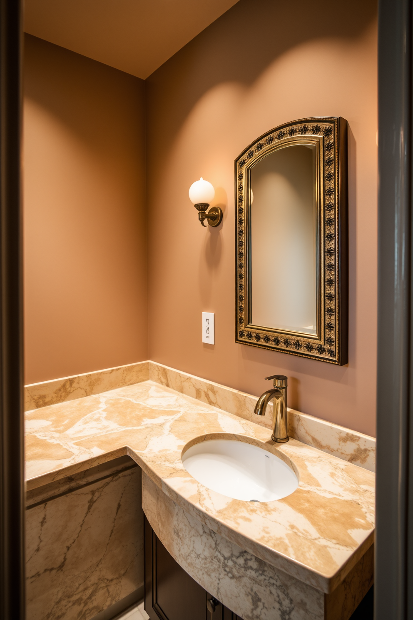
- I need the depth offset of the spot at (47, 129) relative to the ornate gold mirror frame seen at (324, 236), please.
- 0.49 m.
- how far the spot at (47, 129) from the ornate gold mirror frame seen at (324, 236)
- 1.36 m.
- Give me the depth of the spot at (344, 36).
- 1.30 m.
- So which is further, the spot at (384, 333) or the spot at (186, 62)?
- The spot at (186, 62).
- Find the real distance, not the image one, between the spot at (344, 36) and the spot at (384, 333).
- 1.17 m.
